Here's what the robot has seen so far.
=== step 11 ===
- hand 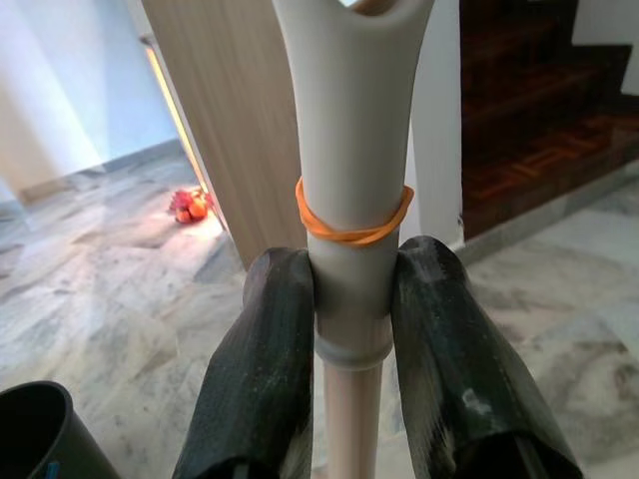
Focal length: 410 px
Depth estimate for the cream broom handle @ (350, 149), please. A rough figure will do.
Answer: 7 centimetres
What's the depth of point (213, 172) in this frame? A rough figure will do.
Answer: 129 centimetres
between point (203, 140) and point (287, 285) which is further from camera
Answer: point (203, 140)
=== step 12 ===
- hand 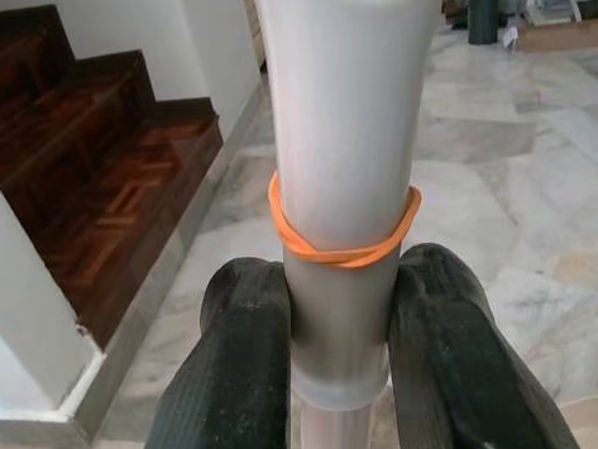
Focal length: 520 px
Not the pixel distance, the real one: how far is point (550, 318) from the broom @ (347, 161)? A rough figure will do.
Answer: 114 centimetres
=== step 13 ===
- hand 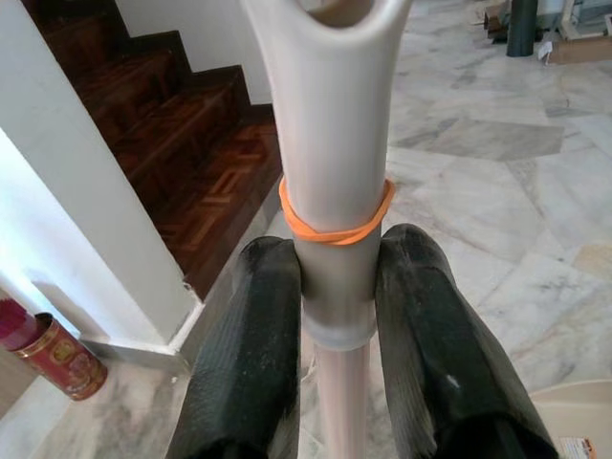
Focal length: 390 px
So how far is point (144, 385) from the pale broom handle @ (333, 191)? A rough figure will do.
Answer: 111 centimetres
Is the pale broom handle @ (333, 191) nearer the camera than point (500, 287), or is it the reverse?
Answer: the pale broom handle @ (333, 191)
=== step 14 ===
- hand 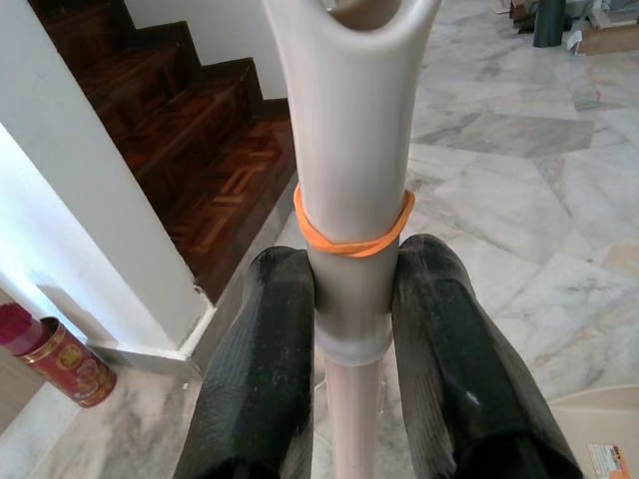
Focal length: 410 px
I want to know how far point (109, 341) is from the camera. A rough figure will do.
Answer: 104 centimetres
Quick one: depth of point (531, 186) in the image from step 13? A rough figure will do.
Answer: 130 centimetres
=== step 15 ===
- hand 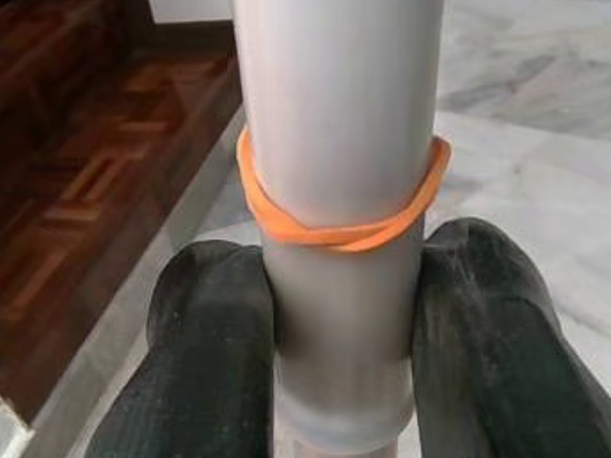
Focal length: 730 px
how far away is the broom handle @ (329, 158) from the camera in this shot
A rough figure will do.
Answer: 7 centimetres
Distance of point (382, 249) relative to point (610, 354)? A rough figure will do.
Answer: 104 centimetres
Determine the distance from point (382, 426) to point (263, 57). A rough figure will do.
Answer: 6 centimetres
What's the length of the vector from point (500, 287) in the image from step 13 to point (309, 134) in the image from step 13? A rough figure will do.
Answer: 110 centimetres
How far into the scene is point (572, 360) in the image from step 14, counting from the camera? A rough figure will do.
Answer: 86 centimetres
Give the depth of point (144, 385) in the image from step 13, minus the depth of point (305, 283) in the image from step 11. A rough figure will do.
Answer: 92 centimetres
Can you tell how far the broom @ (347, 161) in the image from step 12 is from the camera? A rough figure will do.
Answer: 7 centimetres
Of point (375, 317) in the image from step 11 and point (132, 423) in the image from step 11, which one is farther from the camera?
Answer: point (132, 423) in the image from step 11
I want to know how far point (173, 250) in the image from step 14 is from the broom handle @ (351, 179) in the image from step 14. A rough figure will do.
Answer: 95 centimetres
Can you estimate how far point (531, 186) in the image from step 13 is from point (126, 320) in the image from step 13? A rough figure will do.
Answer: 130 centimetres
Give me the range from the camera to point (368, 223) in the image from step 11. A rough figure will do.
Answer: 8 centimetres
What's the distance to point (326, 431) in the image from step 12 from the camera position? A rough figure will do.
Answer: 12 centimetres
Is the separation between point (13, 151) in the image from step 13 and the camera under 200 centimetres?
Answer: yes
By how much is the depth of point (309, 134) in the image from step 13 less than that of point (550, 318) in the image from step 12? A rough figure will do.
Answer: 99 centimetres
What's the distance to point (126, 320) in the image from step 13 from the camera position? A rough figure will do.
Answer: 93 centimetres
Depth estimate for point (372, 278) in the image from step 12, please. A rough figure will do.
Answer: 8 centimetres
